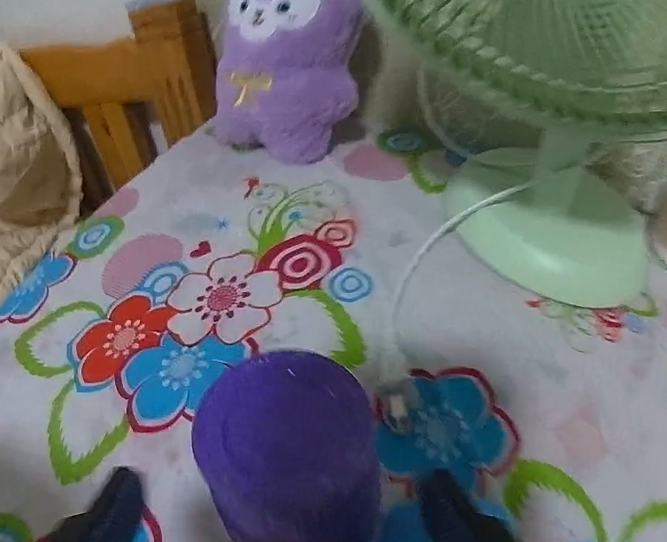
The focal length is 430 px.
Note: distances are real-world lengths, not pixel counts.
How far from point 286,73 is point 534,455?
313 mm

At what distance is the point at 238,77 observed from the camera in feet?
1.113

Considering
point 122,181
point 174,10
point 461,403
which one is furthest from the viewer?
point 122,181

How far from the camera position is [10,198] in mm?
478

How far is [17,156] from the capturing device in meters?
0.462

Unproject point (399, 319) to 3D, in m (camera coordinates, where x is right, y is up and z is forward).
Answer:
(0.038, -0.027, 0.244)

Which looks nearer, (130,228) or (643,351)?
(643,351)

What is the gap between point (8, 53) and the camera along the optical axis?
18.13 inches

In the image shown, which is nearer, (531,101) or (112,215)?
(531,101)

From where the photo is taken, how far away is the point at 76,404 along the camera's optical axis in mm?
205

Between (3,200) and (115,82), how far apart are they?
22.1 centimetres

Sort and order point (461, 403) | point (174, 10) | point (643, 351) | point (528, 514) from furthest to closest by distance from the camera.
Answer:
1. point (174, 10)
2. point (643, 351)
3. point (461, 403)
4. point (528, 514)

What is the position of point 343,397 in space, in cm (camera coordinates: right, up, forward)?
(0.3, -3.6, 11.9)

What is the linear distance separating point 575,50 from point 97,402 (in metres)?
0.290

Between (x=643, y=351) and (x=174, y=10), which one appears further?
(x=174, y=10)

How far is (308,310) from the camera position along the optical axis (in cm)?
25.0

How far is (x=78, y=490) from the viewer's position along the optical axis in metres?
0.169

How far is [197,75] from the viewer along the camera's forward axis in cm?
42.9

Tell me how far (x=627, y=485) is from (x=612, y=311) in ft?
0.397

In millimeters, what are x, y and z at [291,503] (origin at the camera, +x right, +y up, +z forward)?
(-10, -60, 101)

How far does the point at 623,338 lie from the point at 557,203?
103 mm

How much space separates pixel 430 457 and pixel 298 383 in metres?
0.098

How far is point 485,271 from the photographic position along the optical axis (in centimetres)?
27.3
